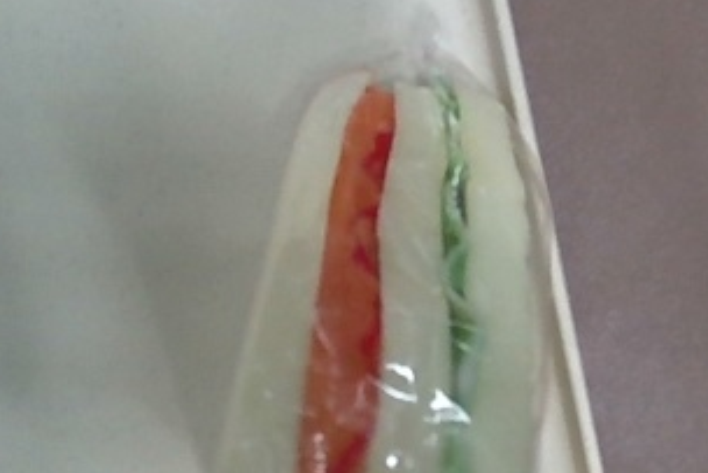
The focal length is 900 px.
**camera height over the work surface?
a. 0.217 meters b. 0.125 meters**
a. 0.217 meters

